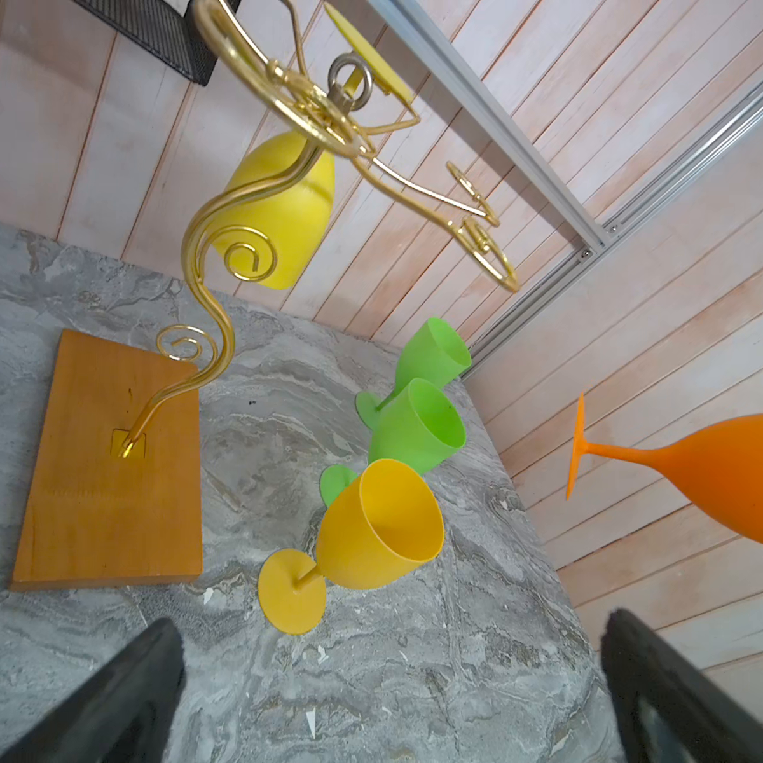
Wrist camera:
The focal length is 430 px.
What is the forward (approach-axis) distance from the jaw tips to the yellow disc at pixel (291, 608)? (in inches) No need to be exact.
8 in ahead.
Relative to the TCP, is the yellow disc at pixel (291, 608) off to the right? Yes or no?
no
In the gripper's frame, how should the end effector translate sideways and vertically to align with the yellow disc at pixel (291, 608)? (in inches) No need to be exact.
Go 4 in to the left and 10 in down.
